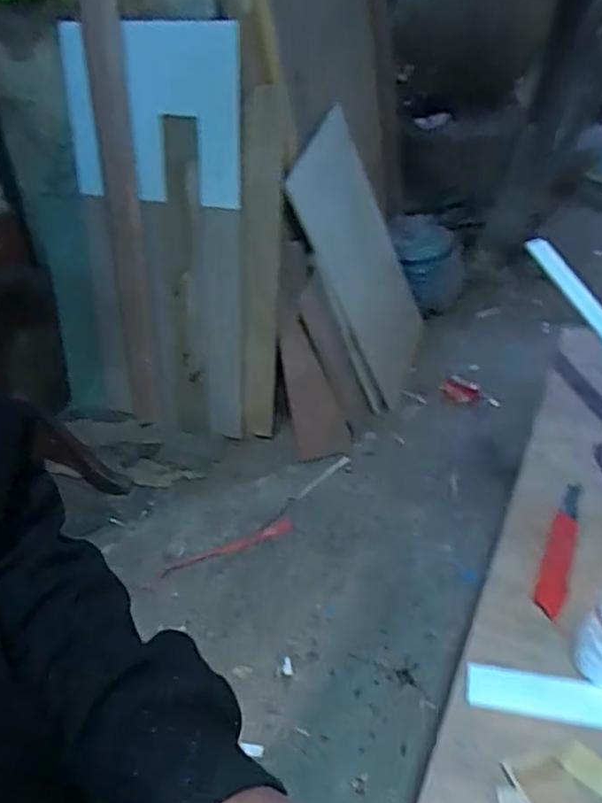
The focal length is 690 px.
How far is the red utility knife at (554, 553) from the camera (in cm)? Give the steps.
Opposite edges: (574, 484), (548, 618)
Physical size parallel to the image plane ≈ 15.9 cm
Size in pixels = √((574 - 548)² + (618 - 484)²) = 136 px
Distance from the camera = focal length · physical size / size in pixels = 690 · 15.9 / 136 = 80.7 cm
